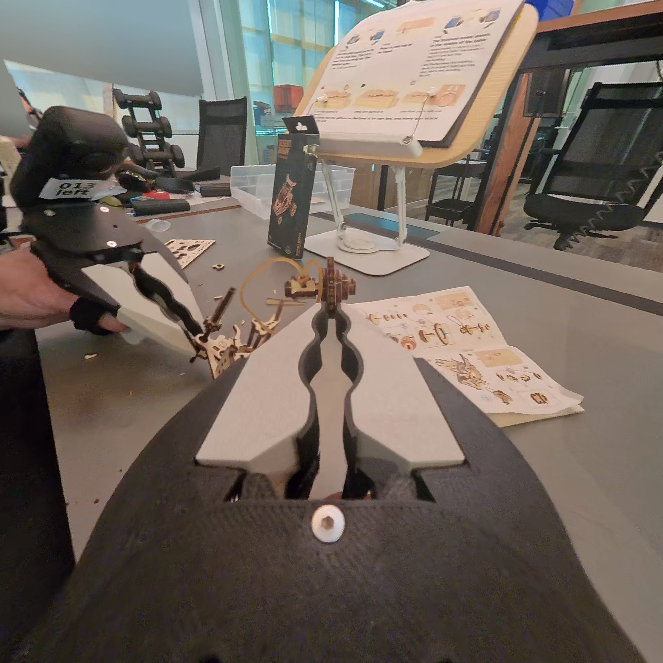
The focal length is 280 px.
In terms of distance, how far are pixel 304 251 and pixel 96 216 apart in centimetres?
32.6

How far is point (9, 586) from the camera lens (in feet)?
0.453

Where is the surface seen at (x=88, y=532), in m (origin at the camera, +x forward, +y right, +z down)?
(0.155, -0.136, 0.112)

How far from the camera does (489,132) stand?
3241 mm

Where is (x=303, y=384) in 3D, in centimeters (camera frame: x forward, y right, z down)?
(8.3, -0.8, 1.6)

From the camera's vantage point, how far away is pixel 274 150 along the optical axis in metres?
4.936

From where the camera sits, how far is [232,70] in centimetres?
426.3

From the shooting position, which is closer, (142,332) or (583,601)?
(583,601)

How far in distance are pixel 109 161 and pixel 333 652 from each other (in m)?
0.286

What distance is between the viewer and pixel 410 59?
0.409m

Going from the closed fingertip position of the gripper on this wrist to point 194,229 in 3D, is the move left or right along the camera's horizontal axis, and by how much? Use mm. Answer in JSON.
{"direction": "left", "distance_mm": 311}

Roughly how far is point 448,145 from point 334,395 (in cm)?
33.8

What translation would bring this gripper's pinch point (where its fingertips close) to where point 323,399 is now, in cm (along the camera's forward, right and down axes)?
(8.2, -0.7, 7.2)

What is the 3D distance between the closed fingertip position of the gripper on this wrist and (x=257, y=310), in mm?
219

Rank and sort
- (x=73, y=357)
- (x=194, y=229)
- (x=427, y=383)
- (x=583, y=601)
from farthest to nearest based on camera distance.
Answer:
(x=194, y=229) > (x=73, y=357) > (x=427, y=383) > (x=583, y=601)

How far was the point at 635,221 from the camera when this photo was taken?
1.368 m

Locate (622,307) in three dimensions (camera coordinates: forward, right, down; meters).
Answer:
(0.362, 0.378, -0.031)

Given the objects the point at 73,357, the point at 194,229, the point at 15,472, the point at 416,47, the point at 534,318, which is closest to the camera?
the point at 15,472

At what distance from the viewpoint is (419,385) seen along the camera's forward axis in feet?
0.275

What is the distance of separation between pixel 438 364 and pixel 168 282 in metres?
0.258

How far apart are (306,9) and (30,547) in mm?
6759

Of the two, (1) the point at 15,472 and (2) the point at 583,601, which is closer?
(2) the point at 583,601

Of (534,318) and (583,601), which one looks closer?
(583,601)

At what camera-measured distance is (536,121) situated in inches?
80.16

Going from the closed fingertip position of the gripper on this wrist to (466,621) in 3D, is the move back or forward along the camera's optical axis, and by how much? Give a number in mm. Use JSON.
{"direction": "back", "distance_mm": 113}

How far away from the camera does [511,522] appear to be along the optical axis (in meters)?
0.053

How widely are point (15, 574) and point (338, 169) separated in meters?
0.816
